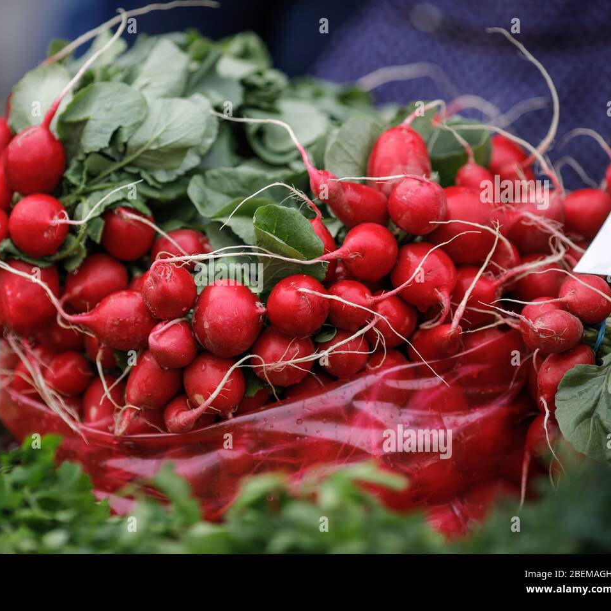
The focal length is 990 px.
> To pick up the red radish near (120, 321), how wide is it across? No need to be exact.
3 centimeters
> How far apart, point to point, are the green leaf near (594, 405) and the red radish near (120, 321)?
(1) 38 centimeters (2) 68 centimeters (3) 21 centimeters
(3)
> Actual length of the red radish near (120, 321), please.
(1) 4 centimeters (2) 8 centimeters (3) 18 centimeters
(1)
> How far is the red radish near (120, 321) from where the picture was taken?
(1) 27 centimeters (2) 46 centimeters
(2)
